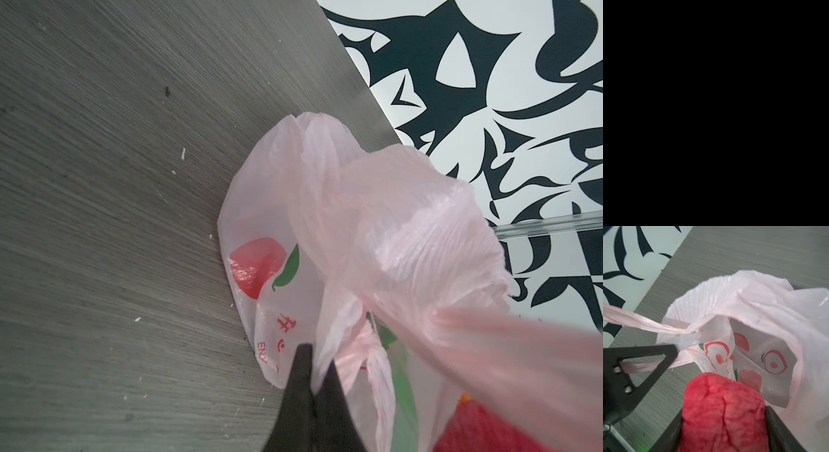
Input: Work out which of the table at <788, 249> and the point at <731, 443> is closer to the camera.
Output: The point at <731, 443>.
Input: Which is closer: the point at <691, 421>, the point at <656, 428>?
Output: The point at <691, 421>.
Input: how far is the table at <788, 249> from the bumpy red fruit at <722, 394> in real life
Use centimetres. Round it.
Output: 42 cm.
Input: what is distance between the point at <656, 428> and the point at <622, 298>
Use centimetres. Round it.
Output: 39 cm.
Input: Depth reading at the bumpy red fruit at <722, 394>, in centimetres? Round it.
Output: 8 cm.
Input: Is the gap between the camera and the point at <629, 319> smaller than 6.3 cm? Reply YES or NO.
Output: NO.
